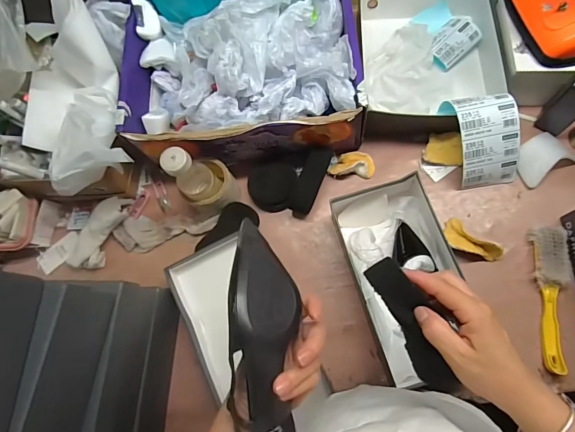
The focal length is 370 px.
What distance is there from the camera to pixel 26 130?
2.050 feet

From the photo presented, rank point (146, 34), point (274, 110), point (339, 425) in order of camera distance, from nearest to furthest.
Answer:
point (339, 425) < point (274, 110) < point (146, 34)

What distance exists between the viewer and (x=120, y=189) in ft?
2.272

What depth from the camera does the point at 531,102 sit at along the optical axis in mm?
645

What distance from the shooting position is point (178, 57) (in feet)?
2.219

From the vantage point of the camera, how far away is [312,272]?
0.643 m

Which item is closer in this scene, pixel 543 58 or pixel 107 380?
pixel 107 380

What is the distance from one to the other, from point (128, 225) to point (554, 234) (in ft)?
2.443

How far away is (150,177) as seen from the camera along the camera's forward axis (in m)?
0.745

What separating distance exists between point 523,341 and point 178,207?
0.649 m

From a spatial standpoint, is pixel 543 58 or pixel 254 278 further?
pixel 543 58

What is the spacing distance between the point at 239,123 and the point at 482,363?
47.4 centimetres

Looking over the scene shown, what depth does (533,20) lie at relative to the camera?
0.553 m

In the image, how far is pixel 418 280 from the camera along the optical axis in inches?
13.33

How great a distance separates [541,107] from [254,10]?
0.553 m

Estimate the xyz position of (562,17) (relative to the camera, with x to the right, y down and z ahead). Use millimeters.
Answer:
(442, -319, 527)

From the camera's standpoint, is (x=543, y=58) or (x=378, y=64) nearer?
(x=543, y=58)

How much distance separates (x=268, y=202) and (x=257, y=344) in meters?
0.362

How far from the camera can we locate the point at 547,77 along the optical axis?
0.593 meters

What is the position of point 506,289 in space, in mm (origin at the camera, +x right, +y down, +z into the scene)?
(382, 127, 608)

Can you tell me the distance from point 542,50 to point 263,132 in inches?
18.99

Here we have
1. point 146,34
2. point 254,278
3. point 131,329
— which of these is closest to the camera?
point 254,278

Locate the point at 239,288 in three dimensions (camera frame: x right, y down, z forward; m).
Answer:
(-0.042, 0.066, 0.350)
